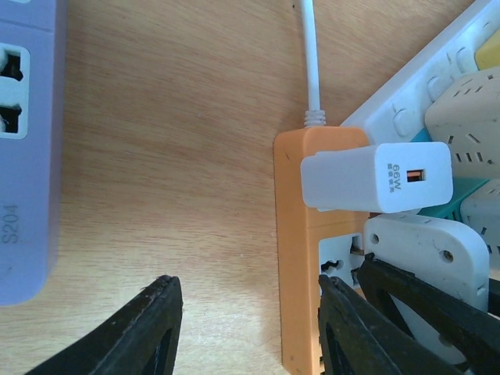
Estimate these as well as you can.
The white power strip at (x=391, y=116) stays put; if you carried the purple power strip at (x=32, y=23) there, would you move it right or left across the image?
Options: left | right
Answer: right
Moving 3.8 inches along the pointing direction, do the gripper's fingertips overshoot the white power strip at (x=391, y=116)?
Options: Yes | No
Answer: No
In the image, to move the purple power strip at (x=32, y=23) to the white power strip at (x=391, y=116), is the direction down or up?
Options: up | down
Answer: down
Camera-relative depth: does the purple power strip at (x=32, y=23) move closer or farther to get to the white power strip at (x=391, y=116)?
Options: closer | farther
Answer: farther
